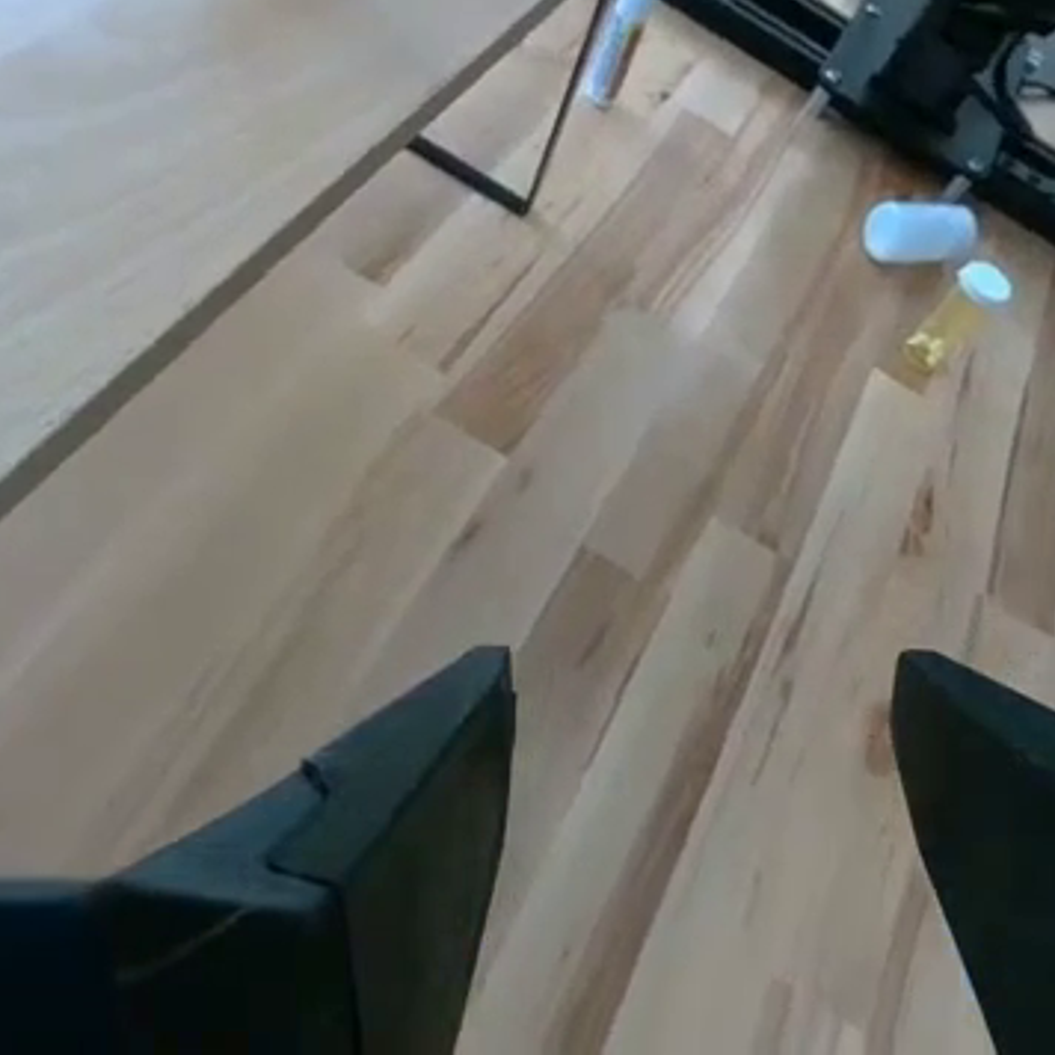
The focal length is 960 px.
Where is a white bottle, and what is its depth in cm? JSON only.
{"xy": [914, 229], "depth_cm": 55.6}
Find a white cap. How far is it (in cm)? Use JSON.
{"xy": [979, 280], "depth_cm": 48.8}
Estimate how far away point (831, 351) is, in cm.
51.6
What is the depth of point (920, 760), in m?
0.099
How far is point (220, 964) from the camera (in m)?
0.042
